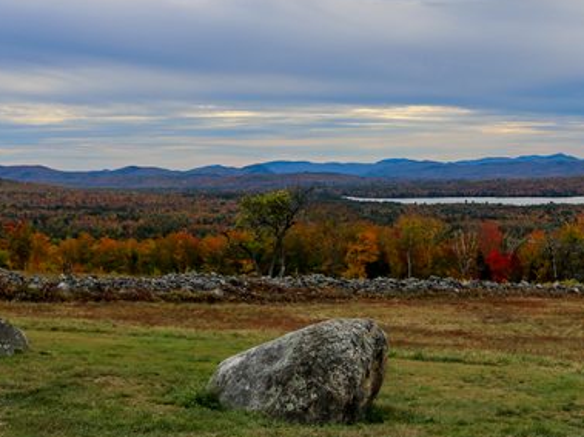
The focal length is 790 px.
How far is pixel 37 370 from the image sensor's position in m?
19.2

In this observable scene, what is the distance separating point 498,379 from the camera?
2173 cm

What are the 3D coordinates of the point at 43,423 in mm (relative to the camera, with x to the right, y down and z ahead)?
(-4327, 3614, 14807)

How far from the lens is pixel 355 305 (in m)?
48.1

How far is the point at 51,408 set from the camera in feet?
52.0

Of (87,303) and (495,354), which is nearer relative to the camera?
(495,354)

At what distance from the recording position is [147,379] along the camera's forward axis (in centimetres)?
1878

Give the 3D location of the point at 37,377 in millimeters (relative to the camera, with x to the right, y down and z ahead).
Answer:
(-5518, 3478, 18353)

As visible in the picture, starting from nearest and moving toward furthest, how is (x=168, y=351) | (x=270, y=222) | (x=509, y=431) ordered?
(x=509, y=431)
(x=168, y=351)
(x=270, y=222)

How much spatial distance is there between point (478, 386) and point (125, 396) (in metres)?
8.90

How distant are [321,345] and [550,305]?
40033mm

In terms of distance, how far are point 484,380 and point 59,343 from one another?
496 inches

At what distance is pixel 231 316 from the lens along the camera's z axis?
40.1 metres

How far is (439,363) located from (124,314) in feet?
60.4

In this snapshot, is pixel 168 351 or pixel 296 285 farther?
pixel 296 285

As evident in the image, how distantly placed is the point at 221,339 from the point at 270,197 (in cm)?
3992

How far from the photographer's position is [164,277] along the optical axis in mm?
50736

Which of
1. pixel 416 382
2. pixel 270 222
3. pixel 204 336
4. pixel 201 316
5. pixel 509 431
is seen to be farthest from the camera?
pixel 270 222

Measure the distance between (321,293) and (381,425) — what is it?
120 feet

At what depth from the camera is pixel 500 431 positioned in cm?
1446

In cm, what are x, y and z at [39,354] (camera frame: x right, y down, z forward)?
(-641, 347, 2141)

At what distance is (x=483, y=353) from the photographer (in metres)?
28.1

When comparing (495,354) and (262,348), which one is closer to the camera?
(262,348)
